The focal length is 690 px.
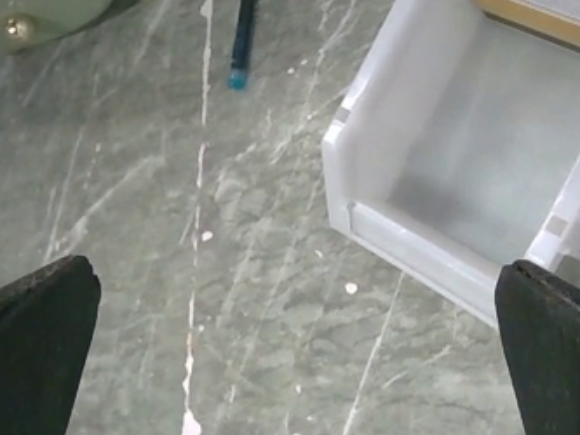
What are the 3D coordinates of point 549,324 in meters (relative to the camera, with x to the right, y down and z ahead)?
(0.043, 0.018, 0.113)

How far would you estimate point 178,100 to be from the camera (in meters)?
0.486

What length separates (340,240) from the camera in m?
0.406

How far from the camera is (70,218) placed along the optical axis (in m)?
0.531

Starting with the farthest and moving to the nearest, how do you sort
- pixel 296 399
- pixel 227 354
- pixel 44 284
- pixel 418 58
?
pixel 227 354, pixel 296 399, pixel 418 58, pixel 44 284

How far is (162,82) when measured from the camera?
497 mm

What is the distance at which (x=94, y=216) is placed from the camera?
1.696 feet

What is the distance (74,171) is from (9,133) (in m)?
0.091

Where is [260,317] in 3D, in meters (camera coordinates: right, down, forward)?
(-0.018, 0.062, 0.430)

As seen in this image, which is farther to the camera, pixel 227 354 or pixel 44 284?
pixel 227 354

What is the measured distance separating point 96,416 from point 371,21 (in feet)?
1.079

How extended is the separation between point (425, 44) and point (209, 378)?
248 mm

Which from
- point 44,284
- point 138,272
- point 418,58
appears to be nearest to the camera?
point 44,284

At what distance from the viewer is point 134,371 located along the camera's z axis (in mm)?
478

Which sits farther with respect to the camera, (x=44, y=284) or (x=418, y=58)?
(x=418, y=58)

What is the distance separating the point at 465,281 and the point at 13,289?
0.766 ft

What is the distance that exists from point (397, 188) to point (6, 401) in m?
0.299

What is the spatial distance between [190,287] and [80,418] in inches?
5.25

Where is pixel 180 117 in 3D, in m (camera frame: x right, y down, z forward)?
(-0.077, -0.071, 0.484)

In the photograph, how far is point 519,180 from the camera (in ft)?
1.155

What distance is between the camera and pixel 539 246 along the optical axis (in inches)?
10.69

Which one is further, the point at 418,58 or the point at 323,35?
the point at 323,35

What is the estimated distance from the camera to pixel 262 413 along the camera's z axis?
421 mm
